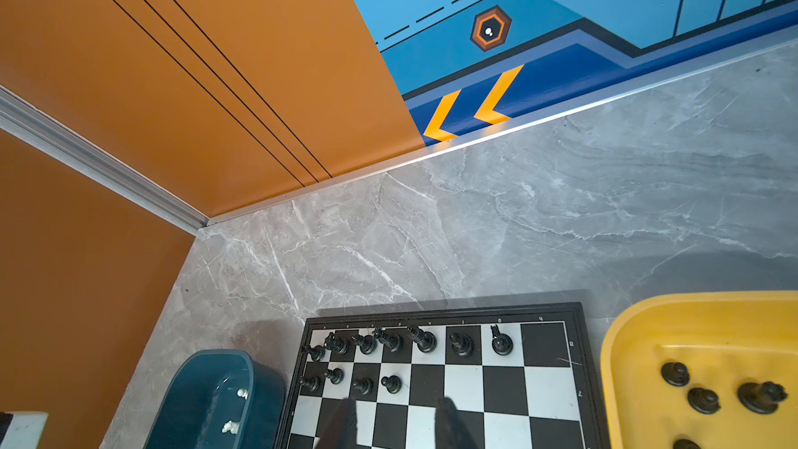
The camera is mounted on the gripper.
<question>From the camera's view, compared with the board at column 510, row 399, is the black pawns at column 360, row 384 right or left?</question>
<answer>Left</answer>
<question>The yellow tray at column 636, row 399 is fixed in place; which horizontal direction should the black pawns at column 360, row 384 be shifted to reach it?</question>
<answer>Right</answer>
